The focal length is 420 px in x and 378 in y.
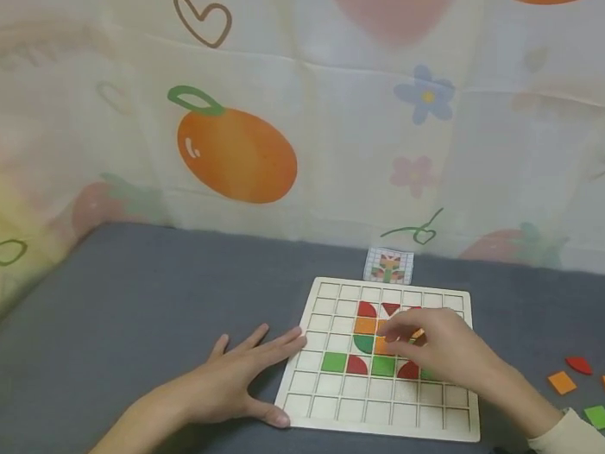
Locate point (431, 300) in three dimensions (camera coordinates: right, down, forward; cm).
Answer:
(17.7, 11.7, 56.4)

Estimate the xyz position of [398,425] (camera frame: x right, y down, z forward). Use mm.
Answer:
(100, 238, 434)

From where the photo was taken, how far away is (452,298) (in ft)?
1.823

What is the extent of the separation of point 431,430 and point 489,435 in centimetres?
6.4

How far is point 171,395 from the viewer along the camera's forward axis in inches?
15.44

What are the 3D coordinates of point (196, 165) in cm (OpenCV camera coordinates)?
(-13.8, -9.3, 62.1)

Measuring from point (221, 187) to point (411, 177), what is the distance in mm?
271

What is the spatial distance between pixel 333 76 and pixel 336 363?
14.28 inches

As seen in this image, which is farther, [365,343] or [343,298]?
[343,298]

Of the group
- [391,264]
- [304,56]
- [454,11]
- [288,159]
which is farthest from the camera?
[391,264]

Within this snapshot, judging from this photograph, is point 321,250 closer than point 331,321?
No

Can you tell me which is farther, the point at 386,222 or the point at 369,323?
the point at 386,222

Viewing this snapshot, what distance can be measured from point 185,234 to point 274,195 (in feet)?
0.587

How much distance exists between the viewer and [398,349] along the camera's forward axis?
17.10 inches

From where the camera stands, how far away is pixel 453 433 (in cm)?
41.6

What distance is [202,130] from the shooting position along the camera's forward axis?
56.9 cm

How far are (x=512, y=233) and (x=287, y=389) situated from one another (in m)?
0.386

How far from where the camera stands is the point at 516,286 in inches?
22.78

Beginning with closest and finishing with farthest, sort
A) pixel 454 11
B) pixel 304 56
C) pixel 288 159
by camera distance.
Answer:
1. pixel 454 11
2. pixel 304 56
3. pixel 288 159

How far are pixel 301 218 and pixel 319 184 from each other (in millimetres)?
80

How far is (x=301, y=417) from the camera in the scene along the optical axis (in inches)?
17.88

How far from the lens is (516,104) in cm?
43.0

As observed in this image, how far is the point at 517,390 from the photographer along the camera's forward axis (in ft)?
1.119
